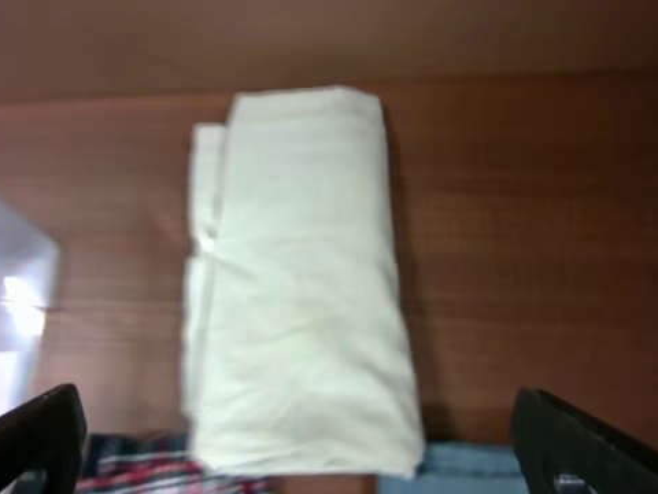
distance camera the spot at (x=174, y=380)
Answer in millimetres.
381 millimetres
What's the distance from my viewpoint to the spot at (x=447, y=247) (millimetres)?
409 millimetres
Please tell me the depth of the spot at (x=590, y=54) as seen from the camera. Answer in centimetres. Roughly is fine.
44 centimetres
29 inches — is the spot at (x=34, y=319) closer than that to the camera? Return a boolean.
true
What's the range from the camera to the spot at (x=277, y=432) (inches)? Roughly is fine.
12 inches
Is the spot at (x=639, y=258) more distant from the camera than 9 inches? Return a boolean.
true
